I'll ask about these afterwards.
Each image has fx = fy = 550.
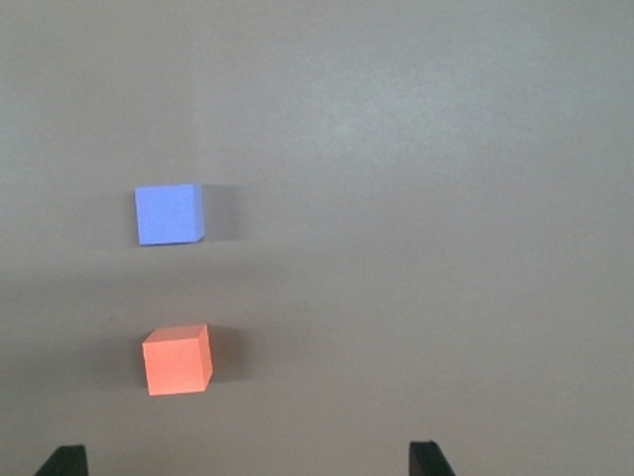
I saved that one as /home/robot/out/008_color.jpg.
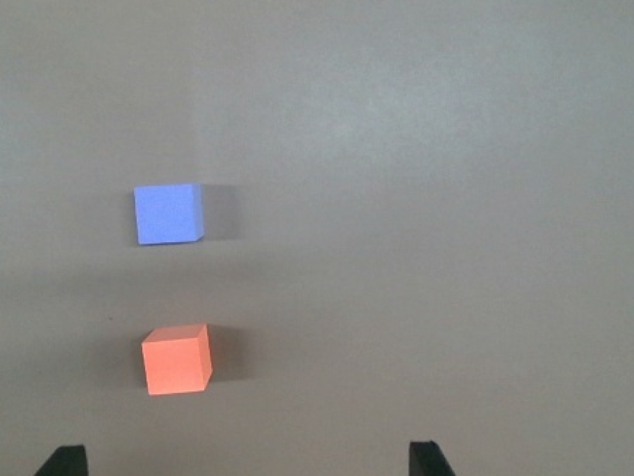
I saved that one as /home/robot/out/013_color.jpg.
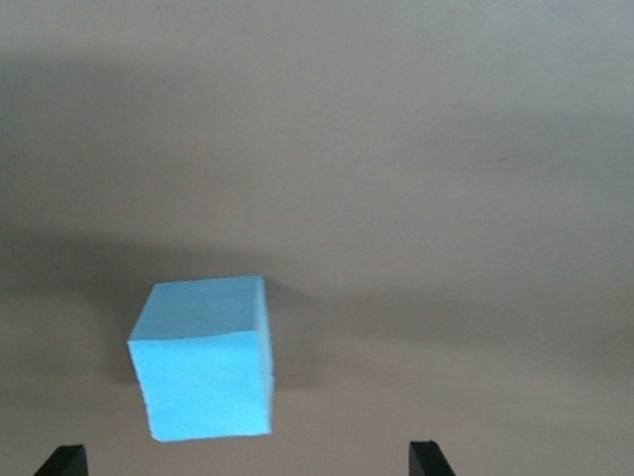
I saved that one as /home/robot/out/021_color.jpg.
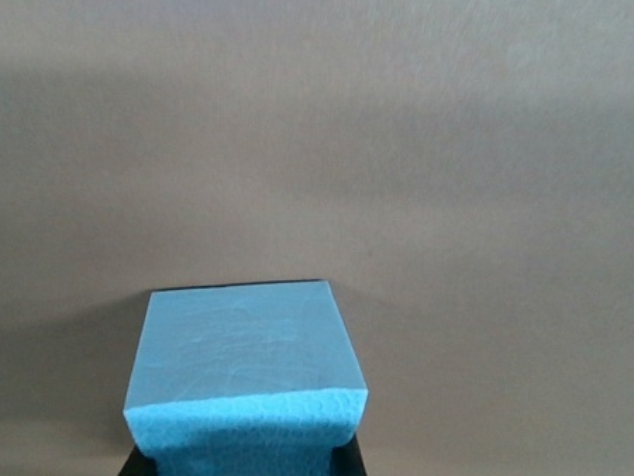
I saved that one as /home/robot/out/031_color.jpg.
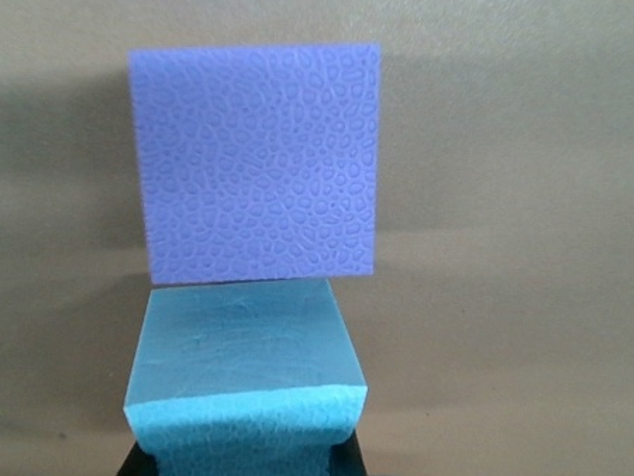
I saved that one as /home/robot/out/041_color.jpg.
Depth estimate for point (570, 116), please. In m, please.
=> ~0.211 m
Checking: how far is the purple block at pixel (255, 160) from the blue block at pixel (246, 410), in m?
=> ~0.062 m
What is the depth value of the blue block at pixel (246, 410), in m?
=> ~0.127 m
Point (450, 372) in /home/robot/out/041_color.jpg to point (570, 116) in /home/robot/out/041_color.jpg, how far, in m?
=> ~0.115 m
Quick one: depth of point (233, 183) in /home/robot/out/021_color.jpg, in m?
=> ~0.284 m
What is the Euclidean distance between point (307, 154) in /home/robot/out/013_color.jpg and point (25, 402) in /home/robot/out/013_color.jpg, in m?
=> ~0.460 m
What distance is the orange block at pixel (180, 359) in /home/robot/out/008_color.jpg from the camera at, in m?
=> ~0.586 m
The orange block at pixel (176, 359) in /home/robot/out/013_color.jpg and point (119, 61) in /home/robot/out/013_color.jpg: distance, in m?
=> ~0.339 m
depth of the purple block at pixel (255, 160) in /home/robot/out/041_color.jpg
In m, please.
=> ~0.140 m
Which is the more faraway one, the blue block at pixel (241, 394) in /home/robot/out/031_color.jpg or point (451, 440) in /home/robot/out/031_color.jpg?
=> Point (451, 440) in /home/robot/out/031_color.jpg
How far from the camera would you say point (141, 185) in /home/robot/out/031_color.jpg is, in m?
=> ~0.172 m
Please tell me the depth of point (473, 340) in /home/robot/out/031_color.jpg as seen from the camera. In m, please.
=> ~0.210 m
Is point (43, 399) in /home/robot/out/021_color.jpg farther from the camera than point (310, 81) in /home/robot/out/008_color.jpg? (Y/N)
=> N
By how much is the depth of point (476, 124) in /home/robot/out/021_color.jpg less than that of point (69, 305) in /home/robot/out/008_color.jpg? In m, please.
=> 0.354 m
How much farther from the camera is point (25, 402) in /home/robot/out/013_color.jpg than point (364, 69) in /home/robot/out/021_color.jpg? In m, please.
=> 0.379 m
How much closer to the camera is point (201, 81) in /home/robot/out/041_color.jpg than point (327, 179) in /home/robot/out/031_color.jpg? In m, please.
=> 0.048 m
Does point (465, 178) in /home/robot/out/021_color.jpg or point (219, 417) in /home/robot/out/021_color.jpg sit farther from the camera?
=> Point (465, 178) in /home/robot/out/021_color.jpg
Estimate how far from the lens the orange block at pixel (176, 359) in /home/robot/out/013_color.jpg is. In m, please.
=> ~0.585 m
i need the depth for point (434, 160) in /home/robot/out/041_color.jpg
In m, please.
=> ~0.211 m
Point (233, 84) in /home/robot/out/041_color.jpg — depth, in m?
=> ~0.134 m
